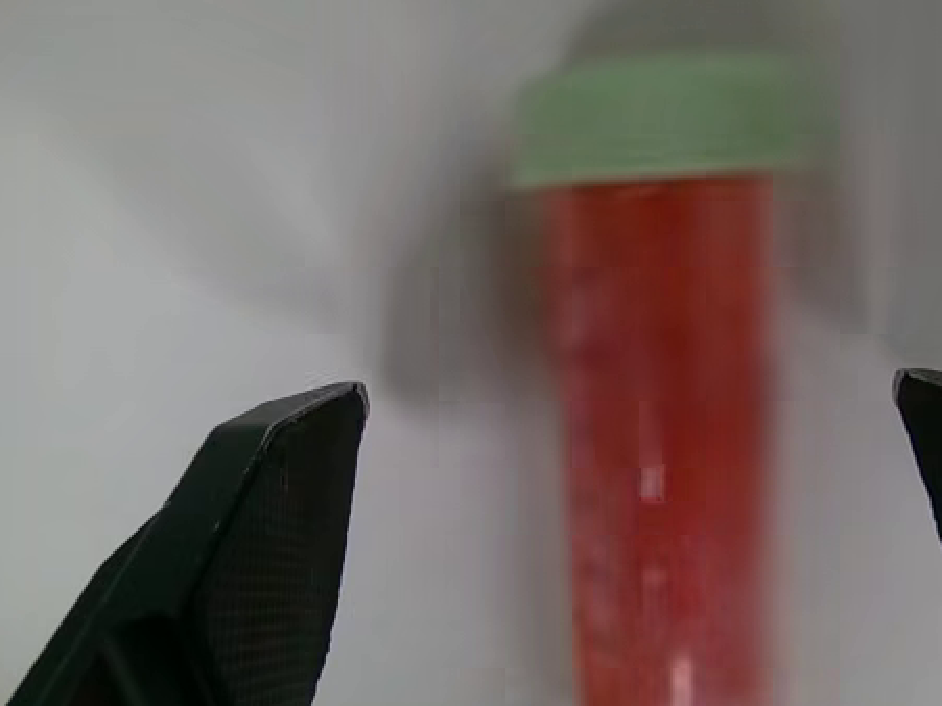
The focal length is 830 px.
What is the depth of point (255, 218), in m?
0.111
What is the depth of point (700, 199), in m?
0.089
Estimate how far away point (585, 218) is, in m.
0.091
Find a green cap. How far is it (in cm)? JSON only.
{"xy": [652, 115], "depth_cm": 8.4}
